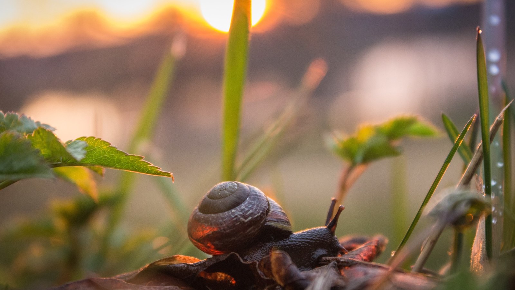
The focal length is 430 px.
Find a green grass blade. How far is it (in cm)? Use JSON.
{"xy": [485, 131], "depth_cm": 7.5}
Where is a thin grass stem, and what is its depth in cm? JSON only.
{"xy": [435, 185], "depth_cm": 8.1}
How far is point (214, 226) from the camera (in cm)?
10.0
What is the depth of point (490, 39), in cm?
9.7
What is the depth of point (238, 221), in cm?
10.2
